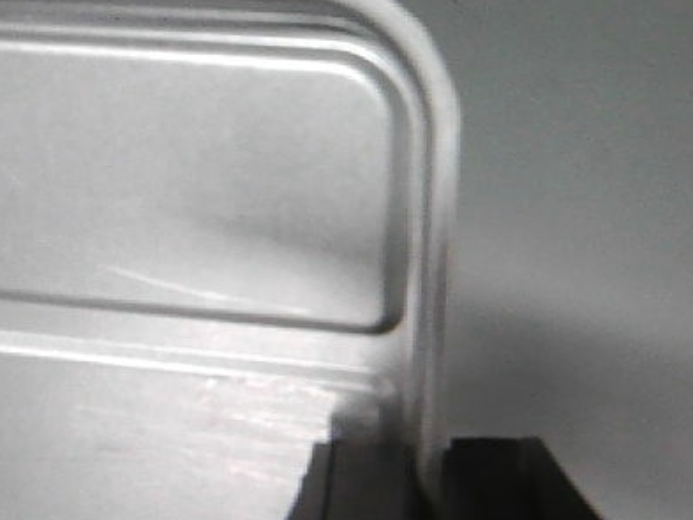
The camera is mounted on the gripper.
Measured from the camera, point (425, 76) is 0.111 m away.
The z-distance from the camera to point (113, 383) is 0.135 m.
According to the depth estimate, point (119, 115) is 0.122 m from the camera.
